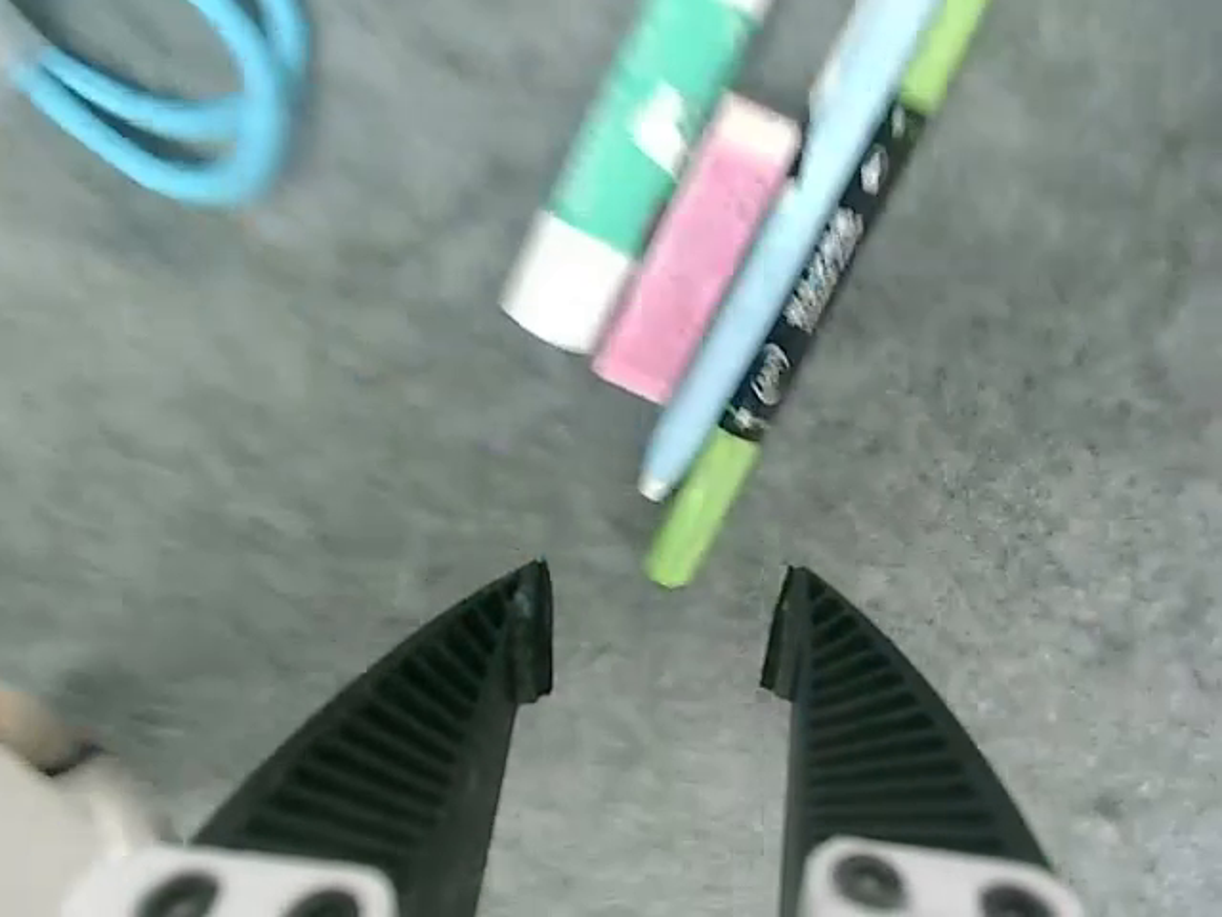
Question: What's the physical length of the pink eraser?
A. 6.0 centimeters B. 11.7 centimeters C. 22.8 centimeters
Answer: A. 6.0 centimeters

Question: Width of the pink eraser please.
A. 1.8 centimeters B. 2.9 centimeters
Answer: A. 1.8 centimeters

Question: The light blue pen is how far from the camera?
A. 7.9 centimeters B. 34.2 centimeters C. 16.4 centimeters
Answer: C. 16.4 centimeters

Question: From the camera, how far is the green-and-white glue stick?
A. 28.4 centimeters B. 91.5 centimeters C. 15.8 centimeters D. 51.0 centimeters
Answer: C. 15.8 centimeters

